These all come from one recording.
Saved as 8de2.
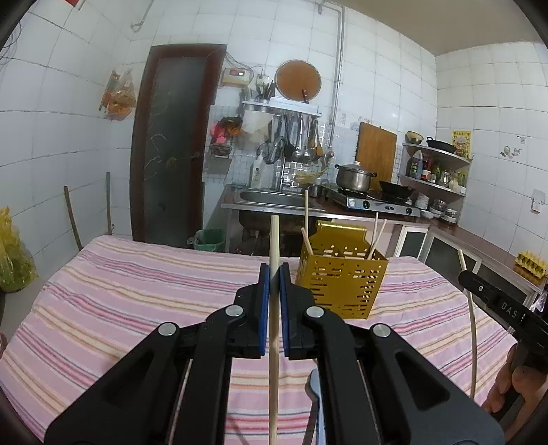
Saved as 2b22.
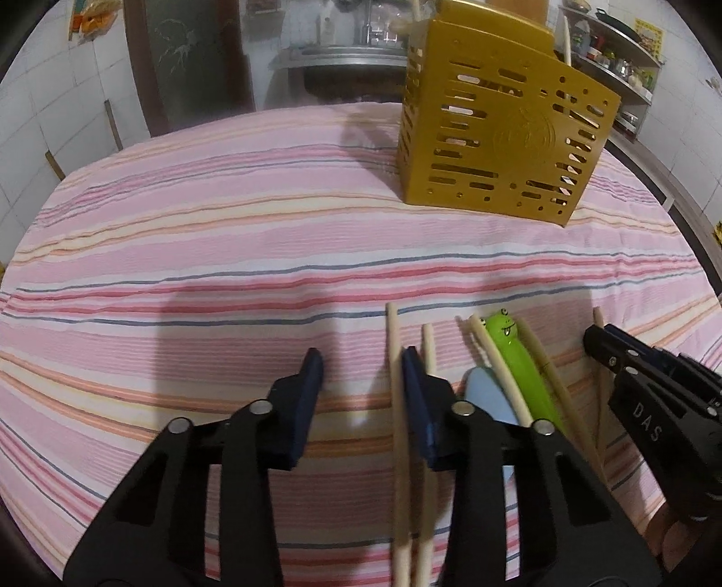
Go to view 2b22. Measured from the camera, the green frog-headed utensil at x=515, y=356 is 0.11 m away.
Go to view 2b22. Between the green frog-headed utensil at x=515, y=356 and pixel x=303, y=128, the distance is 0.28 m.
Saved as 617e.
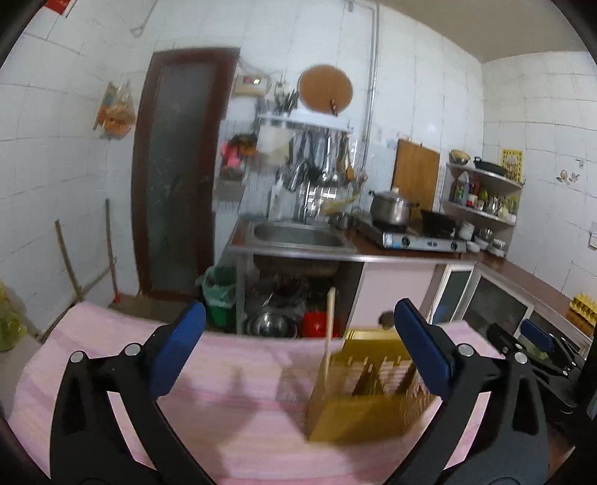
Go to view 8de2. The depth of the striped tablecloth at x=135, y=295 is 0.32 m.
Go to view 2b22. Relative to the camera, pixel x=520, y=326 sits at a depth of 0.13 m.
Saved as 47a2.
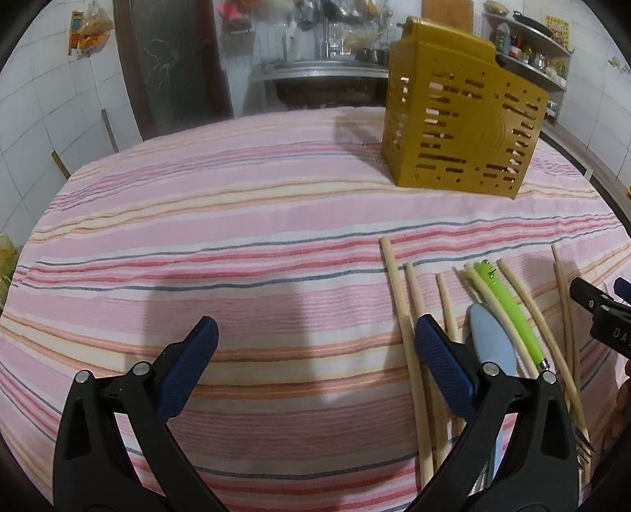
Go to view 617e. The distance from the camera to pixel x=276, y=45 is 1.14 m.
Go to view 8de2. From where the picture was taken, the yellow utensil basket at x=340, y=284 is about 0.35 m away.
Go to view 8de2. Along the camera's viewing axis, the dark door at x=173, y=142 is 1.44 m out.
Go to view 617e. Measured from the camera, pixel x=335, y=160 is 1.40 m away.
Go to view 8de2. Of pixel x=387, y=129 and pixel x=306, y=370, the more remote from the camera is pixel x=387, y=129.
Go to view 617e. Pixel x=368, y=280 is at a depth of 1.12 m.
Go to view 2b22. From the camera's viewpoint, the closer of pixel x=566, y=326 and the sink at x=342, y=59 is pixel x=566, y=326.
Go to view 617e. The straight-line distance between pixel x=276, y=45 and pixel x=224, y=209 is 1.19 m.
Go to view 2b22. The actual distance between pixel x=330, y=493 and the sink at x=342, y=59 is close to 0.95 m.
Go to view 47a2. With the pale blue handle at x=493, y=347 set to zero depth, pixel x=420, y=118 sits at 0.06 m.
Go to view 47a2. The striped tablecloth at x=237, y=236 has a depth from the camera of 0.16 m.
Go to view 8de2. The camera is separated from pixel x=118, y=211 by 1.51 m.
